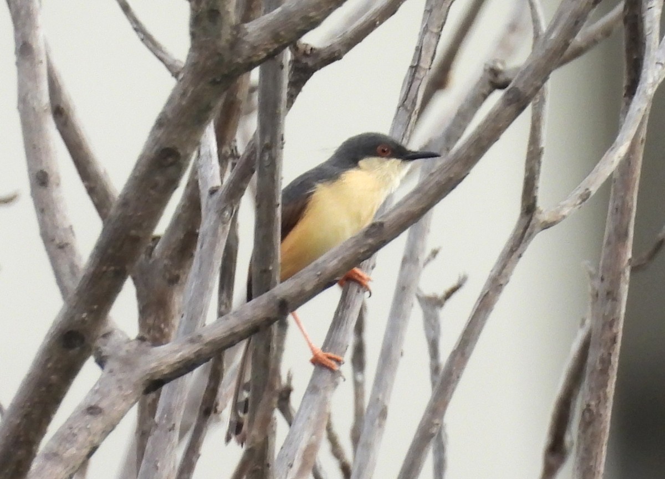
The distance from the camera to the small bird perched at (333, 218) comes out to 36 centimeters.
